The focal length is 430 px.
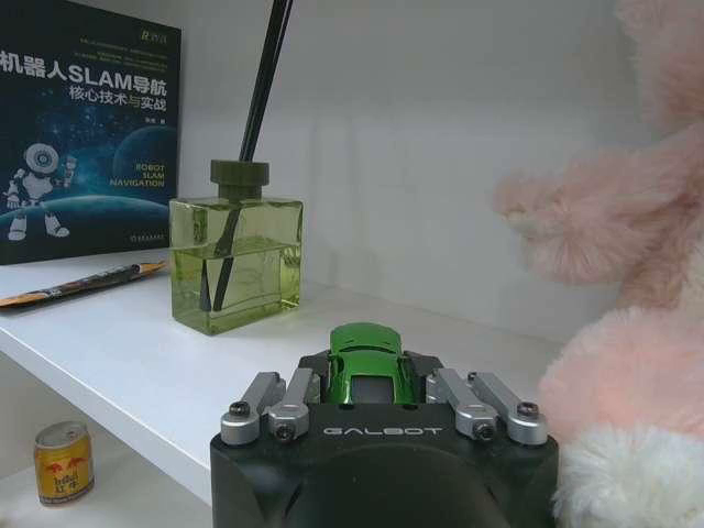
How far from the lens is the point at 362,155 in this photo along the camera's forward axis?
38.3 centimetres

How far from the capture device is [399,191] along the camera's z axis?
36.8cm

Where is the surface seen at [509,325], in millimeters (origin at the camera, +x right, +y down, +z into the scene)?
(125, 44, 333)

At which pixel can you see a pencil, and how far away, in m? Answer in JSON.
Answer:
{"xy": [77, 284], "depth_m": 0.353}

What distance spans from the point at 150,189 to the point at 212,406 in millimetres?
387

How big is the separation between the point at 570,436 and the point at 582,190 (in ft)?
0.33

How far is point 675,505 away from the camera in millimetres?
90

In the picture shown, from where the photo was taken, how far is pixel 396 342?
0.729 ft

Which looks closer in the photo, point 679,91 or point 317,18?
point 679,91

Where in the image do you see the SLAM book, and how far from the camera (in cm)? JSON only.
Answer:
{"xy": [83, 132], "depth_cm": 45.4}

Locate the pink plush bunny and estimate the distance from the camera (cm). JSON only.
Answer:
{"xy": [616, 364], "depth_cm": 13.1}

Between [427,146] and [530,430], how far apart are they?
26.5 centimetres

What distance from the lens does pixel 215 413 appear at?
0.21 metres

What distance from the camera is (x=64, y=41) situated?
16.56 inches

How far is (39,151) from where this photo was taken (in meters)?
0.43

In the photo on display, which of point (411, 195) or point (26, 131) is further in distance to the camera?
point (26, 131)

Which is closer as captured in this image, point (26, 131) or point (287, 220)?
point (287, 220)

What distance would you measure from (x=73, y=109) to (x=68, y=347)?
11.78 inches

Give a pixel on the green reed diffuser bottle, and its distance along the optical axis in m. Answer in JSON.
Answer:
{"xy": [237, 265], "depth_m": 0.301}

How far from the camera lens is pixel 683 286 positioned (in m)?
0.16

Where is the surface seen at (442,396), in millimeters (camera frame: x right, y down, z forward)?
(37, 50, 166)
